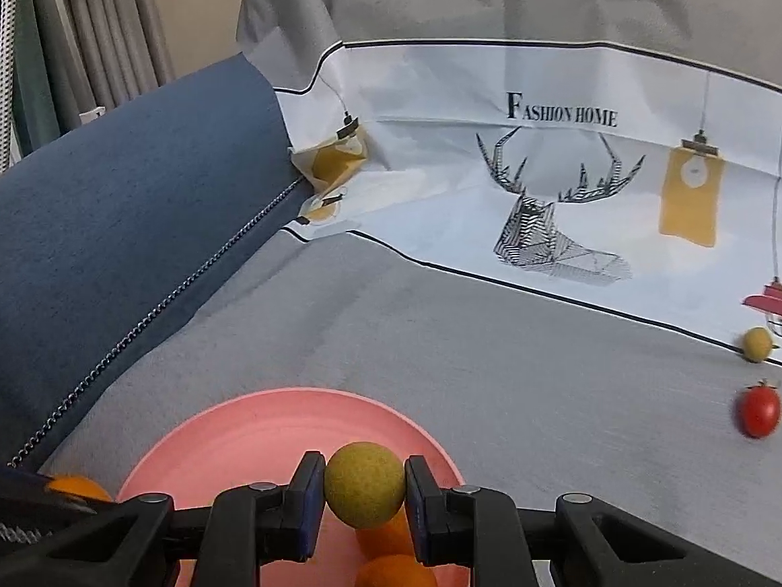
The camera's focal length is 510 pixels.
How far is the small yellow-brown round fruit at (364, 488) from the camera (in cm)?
13.6
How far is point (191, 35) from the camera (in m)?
0.805
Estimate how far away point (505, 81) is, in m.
0.460
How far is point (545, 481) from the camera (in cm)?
27.5
